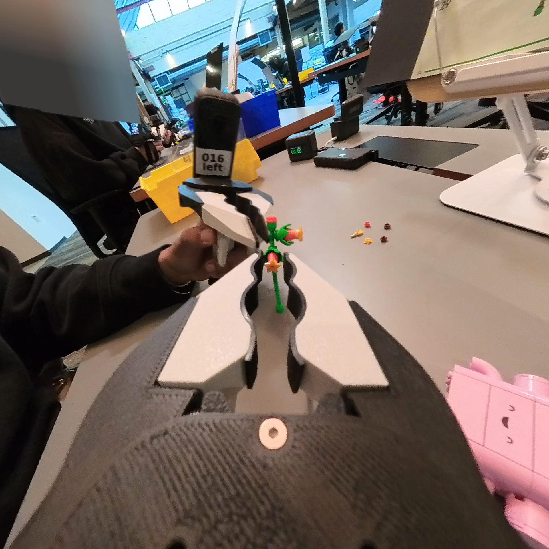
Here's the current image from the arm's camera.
**Report the point-to-point distance between the spot at pixel (109, 489) and the green lego flower stem at (276, 286).**
approx. 0.132 meters

**Depth to the green lego flower stem at (276, 286), please.**
approx. 0.167 meters

**What's the camera depth reading for the pink pot at (505, 431)?**
approx. 0.108 meters

**How far does the grey table at (386, 297) lie from the point of view of this shot?**
approx. 0.226 meters

**How far into the scene is the spot at pixel (400, 373), counting from the camera?**
approx. 0.067 meters

